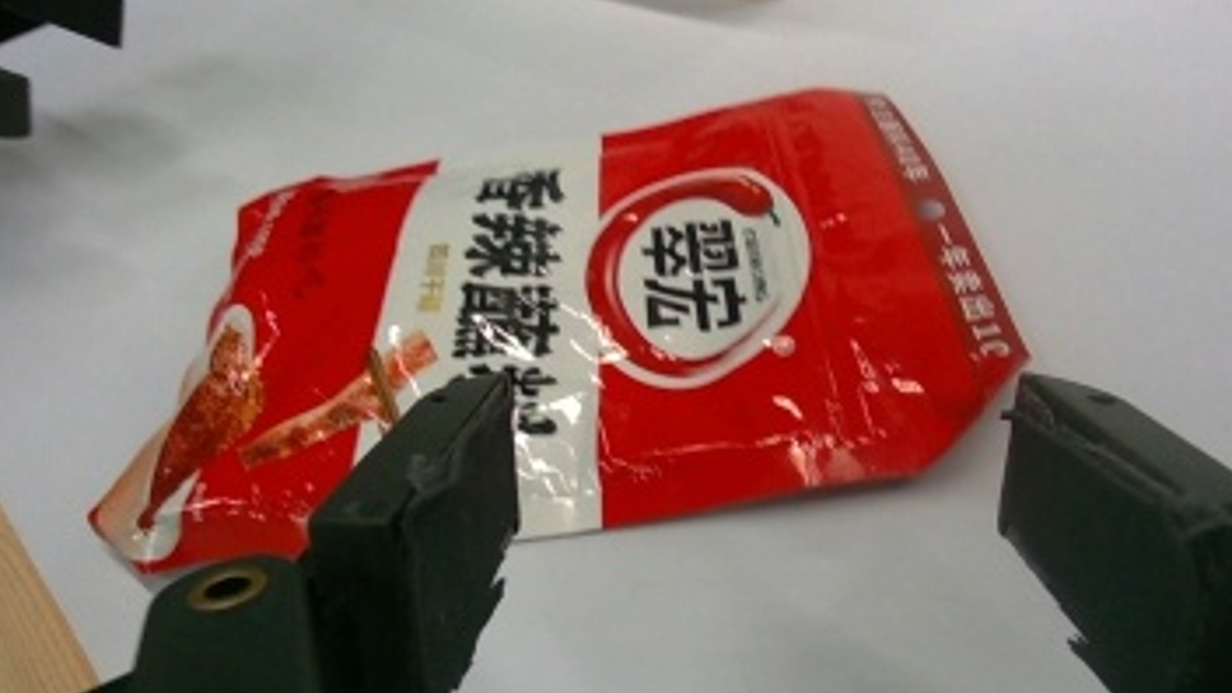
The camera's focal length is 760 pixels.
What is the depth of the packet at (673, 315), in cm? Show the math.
Physical size ≈ 21.4 cm
Edge pixels: (181, 403), (980, 261)
Size in pixels = √((980 − 181)² + (403 − 261)²) = 812 px
Depth = focal length × physical size / size in pixels = 760 × 21.4 / 812 = 20.0 cm
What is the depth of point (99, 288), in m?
0.272
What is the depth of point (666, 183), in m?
0.241
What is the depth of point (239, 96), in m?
0.353
